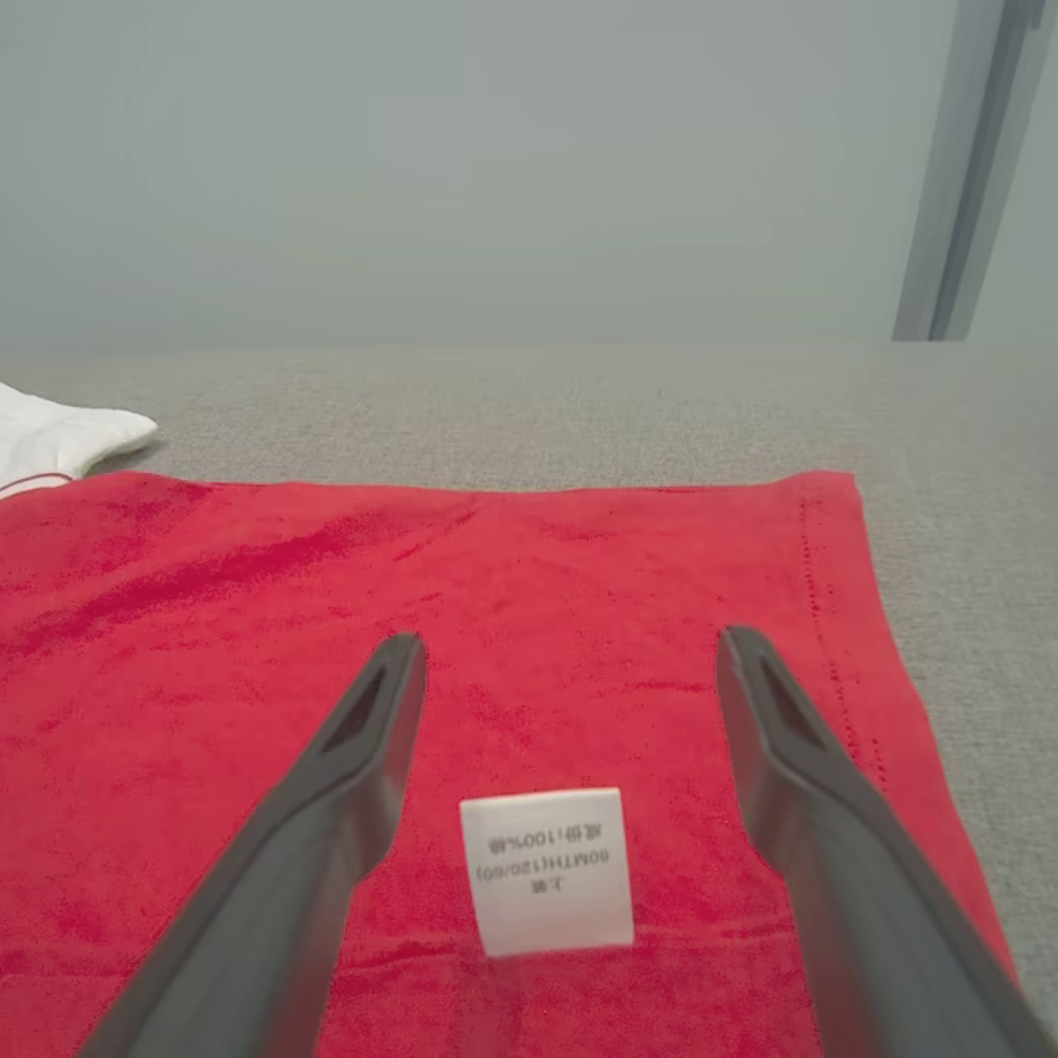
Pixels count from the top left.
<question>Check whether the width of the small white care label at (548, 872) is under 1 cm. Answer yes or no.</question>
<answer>no</answer>
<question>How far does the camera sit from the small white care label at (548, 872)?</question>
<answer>Maybe 4.6 in.</answer>
